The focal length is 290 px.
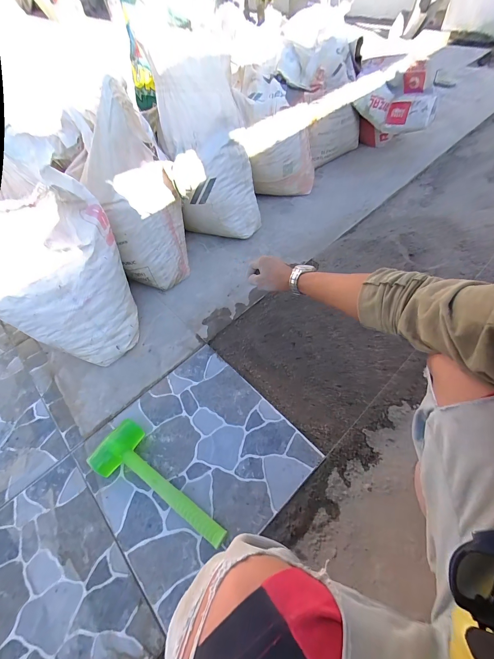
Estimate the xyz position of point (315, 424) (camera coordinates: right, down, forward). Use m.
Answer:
(0.155, 0.216, 0.646)

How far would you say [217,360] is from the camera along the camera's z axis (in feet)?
2.445

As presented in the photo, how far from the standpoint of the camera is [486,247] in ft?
2.994

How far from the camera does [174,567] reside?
51.5 cm

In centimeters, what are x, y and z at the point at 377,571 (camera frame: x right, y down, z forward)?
(23.2, 42.8, 50.4)

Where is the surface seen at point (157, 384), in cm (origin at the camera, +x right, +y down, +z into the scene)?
(-22.6, 13.8, 72.0)

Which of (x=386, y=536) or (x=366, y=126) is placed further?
(x=366, y=126)

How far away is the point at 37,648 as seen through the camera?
0.473m

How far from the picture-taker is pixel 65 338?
0.669 meters

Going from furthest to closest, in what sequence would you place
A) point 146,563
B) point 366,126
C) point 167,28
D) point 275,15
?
1. point 275,15
2. point 366,126
3. point 167,28
4. point 146,563

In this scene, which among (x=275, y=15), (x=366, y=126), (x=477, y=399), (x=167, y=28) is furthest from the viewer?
(x=275, y=15)

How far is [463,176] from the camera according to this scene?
1140 mm

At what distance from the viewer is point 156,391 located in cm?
71.1

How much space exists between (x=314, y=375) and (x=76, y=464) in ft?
1.907

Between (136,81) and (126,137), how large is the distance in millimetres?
473

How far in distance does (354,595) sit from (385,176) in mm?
1320

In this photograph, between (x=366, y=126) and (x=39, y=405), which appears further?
(x=366, y=126)

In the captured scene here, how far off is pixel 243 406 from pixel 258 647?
0.495 m

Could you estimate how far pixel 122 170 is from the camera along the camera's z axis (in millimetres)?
673

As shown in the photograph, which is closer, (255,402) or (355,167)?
(255,402)

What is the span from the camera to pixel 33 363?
777mm

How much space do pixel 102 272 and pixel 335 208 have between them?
859mm

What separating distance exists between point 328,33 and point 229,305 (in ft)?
3.787
